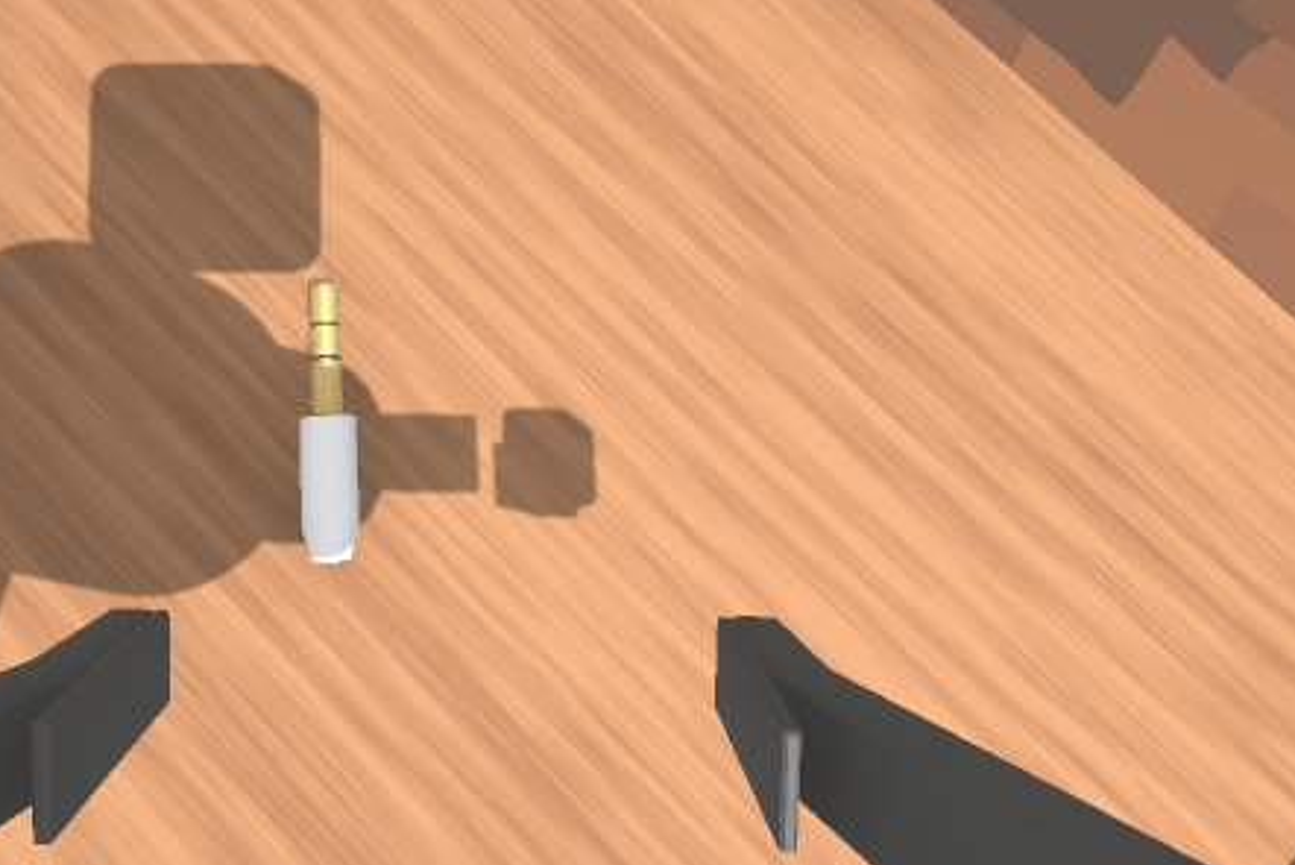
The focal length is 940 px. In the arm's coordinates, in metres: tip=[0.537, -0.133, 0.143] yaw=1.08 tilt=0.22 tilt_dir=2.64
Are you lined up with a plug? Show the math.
Plug: pixel (329, 441)
Going straight down, the gripper lands at: (471, 594)
Error right in the picture: about -0.031 m
Error up in the picture: about 0.032 m
Picture right, in the arm's axes = (cos(yaw), sin(yaw)) = (cos(1.08), sin(1.08)) = (0.471, 0.882)
Picture up, in the arm's axes = (-sin(yaw), cos(yaw)) = (-0.882, 0.471)
Move = error right * picture right + error up * picture up = -0.031 * (0.471, 0.882) + 0.032 * (-0.882, 0.471) = (-0.043, -0.012) m
Target = tip + move = (0.537, -0.133) + (-0.043, -0.012) = (0.494, -0.145) m
Distance to move = sqrt((-0.043)^2 + (-0.012)^2) = 0.045 m
Lined up (within 0.02 m)? 0.045 >= 0.02, so no
